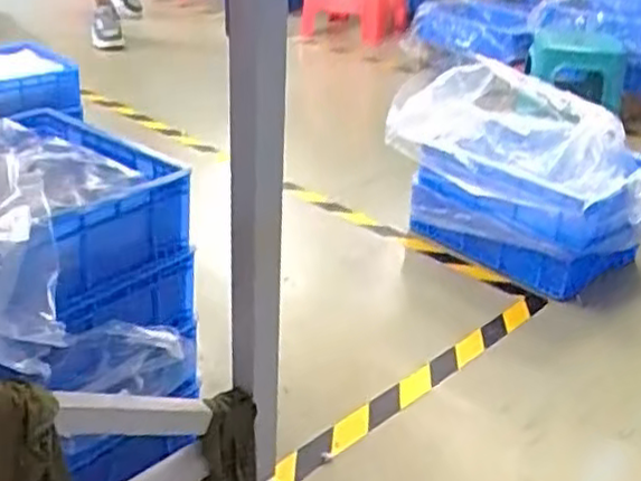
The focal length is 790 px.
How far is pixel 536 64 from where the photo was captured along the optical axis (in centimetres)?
208.6

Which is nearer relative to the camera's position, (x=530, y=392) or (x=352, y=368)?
(x=530, y=392)

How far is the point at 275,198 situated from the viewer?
0.857 m

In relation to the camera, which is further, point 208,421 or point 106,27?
point 106,27

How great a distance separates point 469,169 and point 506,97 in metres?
0.348

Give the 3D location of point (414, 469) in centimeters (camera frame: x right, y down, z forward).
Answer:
(12.4, 30.3, 104.4)

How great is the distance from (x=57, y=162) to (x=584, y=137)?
89.4 centimetres

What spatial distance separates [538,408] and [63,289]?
72.0 cm

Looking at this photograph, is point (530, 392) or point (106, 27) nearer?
point (530, 392)

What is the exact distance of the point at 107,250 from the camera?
86.4 centimetres

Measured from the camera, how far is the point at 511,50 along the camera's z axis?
7.920ft

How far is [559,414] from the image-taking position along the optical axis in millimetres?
1158

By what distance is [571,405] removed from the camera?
3.853ft

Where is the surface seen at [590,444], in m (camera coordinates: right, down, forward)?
(0.380, 0.288, 1.113)

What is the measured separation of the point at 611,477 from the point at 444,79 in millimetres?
821

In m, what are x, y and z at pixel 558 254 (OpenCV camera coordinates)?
(0.445, 0.026, 1.475)

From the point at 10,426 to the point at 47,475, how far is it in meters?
0.066

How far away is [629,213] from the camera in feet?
4.628

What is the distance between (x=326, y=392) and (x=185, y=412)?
476 millimetres

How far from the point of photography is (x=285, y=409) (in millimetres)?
1169

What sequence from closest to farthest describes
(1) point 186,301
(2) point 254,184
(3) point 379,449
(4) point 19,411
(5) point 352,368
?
(4) point 19,411
(2) point 254,184
(1) point 186,301
(3) point 379,449
(5) point 352,368

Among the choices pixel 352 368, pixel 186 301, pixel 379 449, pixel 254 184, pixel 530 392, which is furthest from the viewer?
pixel 352 368

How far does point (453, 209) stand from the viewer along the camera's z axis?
4.924 ft
